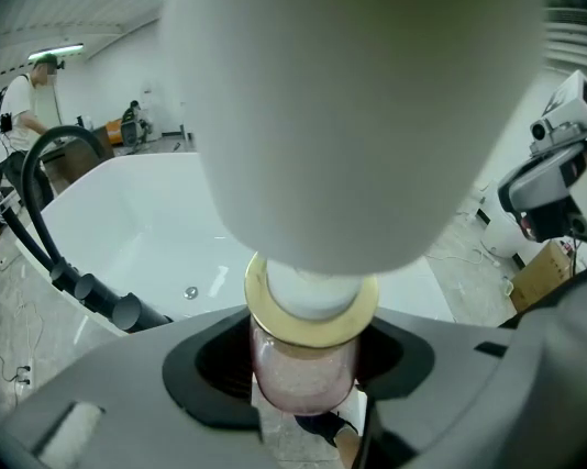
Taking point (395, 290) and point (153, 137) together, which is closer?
point (395, 290)

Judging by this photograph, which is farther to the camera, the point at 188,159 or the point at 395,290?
the point at 188,159

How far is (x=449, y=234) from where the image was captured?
1377 millimetres

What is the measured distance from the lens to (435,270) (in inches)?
42.41

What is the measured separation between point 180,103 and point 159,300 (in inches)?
137.69

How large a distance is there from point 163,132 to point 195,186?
3451 millimetres

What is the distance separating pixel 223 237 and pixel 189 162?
42.8cm

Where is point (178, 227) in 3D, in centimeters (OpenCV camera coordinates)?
(-64.9, -3.0, 83.3)

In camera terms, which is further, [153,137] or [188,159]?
[153,137]

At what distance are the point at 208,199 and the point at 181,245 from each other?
0.318 meters

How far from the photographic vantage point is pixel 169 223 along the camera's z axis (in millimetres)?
819

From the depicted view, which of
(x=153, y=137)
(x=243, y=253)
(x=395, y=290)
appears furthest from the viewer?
(x=153, y=137)

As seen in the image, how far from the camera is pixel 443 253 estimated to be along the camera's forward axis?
120.1 centimetres

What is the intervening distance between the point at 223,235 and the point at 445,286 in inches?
63.15

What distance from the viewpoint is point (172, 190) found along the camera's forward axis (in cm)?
72.5

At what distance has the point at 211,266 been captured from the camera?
78.3 centimetres

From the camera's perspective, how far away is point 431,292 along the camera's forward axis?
0.305m

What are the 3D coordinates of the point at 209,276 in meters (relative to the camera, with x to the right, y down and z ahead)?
(-0.405, 0.206, 0.748)

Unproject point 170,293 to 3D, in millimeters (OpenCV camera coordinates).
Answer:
(-563, 281, 650)

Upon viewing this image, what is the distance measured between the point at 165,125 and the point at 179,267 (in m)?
3.564

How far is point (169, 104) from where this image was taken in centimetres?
221.8

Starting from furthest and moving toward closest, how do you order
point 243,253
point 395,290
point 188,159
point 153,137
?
point 153,137 → point 243,253 → point 188,159 → point 395,290

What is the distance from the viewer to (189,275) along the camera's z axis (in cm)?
73.2
